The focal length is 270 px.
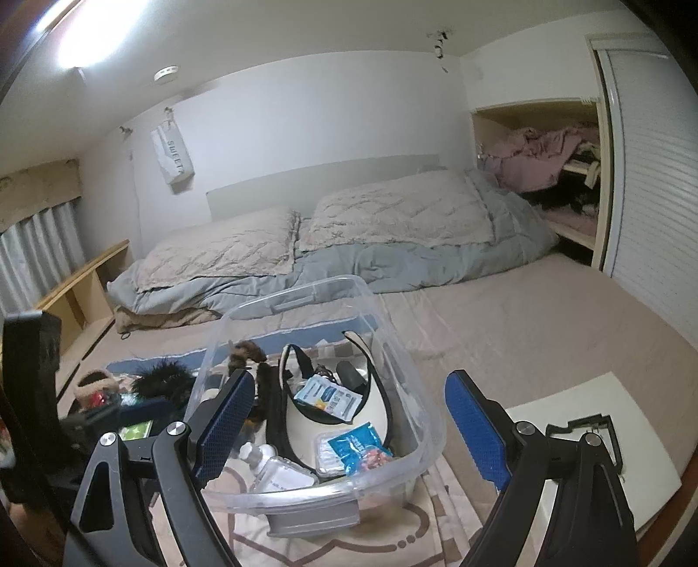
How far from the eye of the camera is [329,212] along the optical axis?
93.8 cm

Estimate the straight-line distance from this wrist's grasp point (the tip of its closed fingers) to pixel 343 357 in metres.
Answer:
0.453

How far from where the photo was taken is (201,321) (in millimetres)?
855

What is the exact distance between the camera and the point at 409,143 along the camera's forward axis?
1.135 m

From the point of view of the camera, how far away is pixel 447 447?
36.0 centimetres

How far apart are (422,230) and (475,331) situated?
417mm

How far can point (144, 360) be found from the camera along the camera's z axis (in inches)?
26.26

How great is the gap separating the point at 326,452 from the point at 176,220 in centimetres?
130.6

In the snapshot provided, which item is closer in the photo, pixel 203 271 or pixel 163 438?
pixel 163 438

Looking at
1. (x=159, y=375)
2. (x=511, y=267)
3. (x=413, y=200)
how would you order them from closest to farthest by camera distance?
(x=159, y=375), (x=511, y=267), (x=413, y=200)

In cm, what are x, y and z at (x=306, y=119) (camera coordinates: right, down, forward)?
(-20.3, -82.4, 101.6)

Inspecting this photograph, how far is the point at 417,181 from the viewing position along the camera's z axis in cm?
97.8

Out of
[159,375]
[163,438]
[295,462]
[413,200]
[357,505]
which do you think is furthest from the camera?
[413,200]

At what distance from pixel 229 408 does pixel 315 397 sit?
35.1cm

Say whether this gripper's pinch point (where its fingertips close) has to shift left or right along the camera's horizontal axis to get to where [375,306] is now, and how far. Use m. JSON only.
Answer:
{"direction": "right", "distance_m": 0.033}

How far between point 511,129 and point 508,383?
1435 millimetres

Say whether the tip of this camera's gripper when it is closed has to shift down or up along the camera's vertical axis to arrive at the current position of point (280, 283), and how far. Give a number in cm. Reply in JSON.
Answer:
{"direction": "up", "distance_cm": 9.2}

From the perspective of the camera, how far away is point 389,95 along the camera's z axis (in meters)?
1.003

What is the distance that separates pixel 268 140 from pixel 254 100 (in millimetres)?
222

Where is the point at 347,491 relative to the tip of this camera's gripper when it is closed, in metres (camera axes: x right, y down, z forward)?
(-0.004, 0.105, 0.035)

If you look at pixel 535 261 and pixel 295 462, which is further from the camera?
pixel 535 261

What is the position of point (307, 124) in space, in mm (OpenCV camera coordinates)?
(-201, -800, 1030)

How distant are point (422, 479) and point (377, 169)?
1.220m

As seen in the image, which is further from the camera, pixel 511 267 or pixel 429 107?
pixel 429 107

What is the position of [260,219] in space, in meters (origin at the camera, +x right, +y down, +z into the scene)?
(-0.343, -0.306, 0.947)

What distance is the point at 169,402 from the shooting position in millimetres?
190

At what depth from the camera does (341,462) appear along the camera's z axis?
31.3 cm
